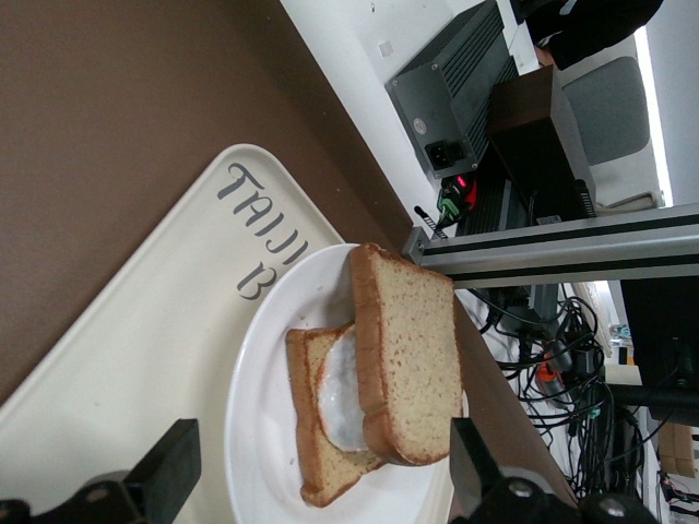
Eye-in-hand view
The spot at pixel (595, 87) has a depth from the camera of 167 cm.
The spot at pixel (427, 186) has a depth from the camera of 48 cm.
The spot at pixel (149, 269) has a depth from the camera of 22 cm.
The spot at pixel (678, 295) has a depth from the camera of 74 cm.
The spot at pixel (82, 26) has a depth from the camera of 21 cm.
